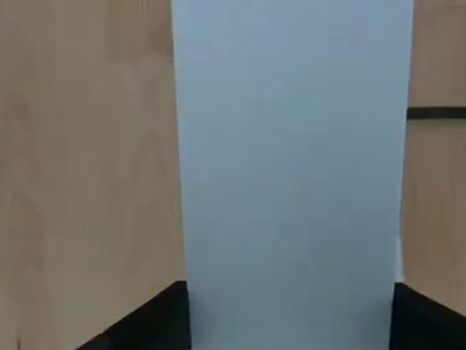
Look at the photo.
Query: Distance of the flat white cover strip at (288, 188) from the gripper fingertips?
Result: 2.9 centimetres
